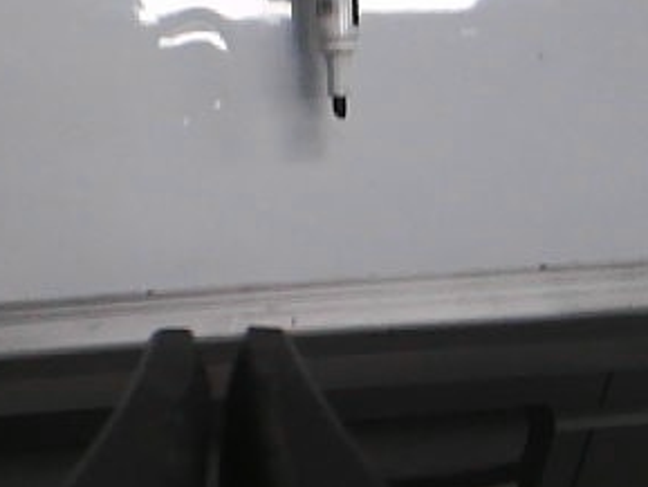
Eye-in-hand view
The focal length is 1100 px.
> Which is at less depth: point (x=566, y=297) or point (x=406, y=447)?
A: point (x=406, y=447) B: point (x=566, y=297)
B: point (x=566, y=297)
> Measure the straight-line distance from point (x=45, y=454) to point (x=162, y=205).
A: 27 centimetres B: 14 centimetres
B: 14 centimetres
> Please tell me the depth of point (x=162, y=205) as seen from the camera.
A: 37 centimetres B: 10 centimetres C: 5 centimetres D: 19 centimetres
A: 37 centimetres
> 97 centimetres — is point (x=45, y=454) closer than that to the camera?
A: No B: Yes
B: Yes
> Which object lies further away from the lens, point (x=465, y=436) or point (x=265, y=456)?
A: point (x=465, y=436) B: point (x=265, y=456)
A: point (x=465, y=436)
